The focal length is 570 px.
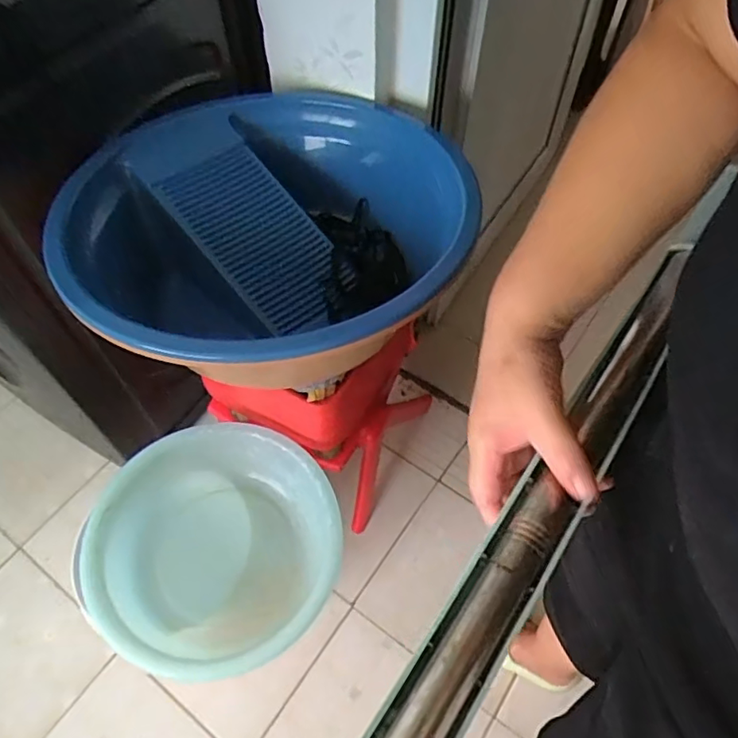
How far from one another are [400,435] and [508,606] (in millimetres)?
1004

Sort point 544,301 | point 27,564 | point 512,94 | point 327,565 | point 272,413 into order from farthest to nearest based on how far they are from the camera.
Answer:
1. point 512,94
2. point 27,564
3. point 272,413
4. point 327,565
5. point 544,301

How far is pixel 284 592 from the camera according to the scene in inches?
32.02

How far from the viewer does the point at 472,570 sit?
31.3 centimetres

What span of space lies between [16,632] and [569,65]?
1.806m

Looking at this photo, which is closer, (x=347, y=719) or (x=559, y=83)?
(x=347, y=719)

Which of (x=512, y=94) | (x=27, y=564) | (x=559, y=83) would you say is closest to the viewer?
(x=27, y=564)

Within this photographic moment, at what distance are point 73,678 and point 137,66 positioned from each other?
1.038m

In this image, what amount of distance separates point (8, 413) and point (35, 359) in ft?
1.771

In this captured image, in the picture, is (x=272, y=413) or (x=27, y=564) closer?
(x=272, y=413)

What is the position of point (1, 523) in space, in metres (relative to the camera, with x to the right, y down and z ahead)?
(-0.783, 0.329, 1.207)

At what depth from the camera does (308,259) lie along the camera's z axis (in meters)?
0.789

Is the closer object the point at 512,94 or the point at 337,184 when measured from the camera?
the point at 337,184

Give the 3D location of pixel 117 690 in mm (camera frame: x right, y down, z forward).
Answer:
(-445, 569, 1003)

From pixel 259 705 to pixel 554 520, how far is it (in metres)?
0.909

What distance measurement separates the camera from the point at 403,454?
1.263 meters

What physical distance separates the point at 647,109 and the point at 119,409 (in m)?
0.935

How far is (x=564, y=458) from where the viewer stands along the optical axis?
0.310m

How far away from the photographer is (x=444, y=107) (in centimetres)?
88.6

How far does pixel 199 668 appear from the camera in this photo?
2.161ft

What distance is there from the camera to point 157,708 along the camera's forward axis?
3.265ft

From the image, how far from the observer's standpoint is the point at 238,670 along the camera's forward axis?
0.666m

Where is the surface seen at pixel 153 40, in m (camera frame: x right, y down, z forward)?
(-0.326, -0.497, 0.858)
